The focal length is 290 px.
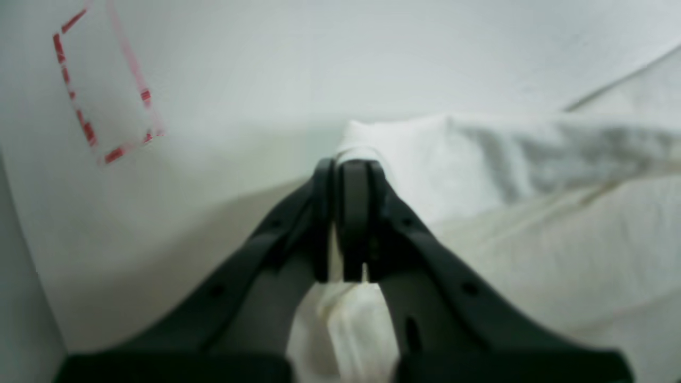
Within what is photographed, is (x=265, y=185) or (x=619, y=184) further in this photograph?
(x=265, y=185)

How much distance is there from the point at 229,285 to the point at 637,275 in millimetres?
229

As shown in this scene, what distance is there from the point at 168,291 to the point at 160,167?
117mm

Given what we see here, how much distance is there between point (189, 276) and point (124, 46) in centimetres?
23.1

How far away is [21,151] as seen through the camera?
32.7 cm

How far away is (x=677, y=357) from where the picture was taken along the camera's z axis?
0.17 m

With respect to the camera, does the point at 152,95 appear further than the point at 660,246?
Yes

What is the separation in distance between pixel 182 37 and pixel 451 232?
28.1 cm

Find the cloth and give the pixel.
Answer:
(479, 160)

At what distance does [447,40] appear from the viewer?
199 millimetres

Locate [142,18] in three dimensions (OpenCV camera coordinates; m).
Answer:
(-0.193, -0.167, 0.271)

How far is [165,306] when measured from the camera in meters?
0.27

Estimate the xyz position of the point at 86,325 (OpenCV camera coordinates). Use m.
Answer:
(-0.272, 0.138, 0.298)

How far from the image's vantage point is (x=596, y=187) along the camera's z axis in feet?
0.55

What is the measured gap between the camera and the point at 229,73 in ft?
0.81

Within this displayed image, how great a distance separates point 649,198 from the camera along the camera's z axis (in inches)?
6.58

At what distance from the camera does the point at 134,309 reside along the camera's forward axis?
11.14 inches
